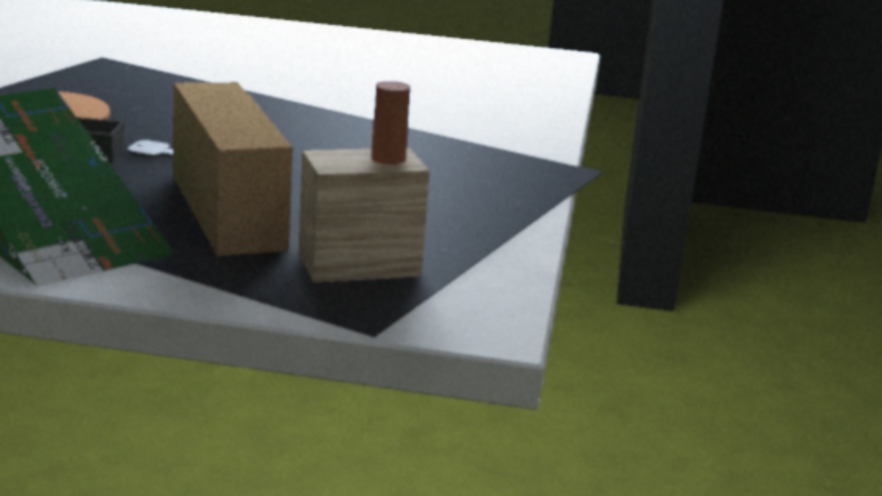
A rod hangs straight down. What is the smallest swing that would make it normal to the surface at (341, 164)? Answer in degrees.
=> 0
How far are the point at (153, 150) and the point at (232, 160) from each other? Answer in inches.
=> 8.2
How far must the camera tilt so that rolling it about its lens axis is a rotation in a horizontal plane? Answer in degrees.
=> 67
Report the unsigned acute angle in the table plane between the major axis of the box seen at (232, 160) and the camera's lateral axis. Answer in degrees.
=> 69
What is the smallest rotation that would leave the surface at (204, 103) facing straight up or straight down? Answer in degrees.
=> 0
